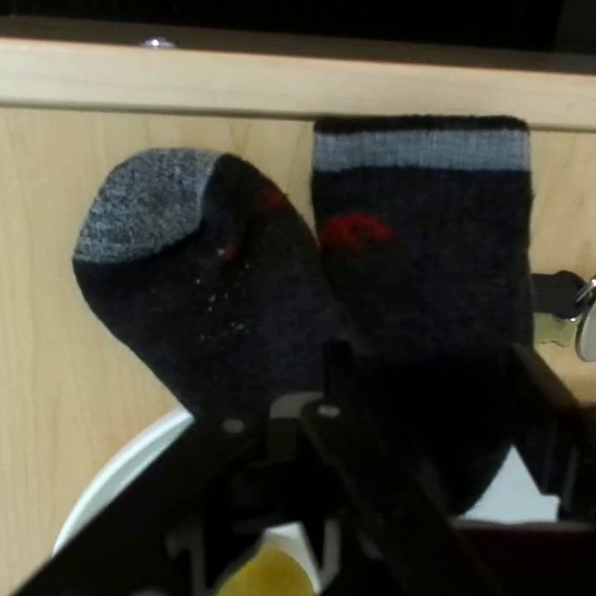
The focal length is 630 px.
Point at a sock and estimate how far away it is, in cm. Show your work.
Location: (290, 300)
Edges: (137, 357), (291, 205)
Size in pixels = sqrt((291 - 137)^2 + (357 - 205)^2) = 216 px
Real size: about 7.2 cm
Depth = focal length * real size / size in pixels = 630 * 7.2 / 216 = 21.0 cm
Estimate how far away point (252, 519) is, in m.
0.118
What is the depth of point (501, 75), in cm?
22.2
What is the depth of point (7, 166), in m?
0.203
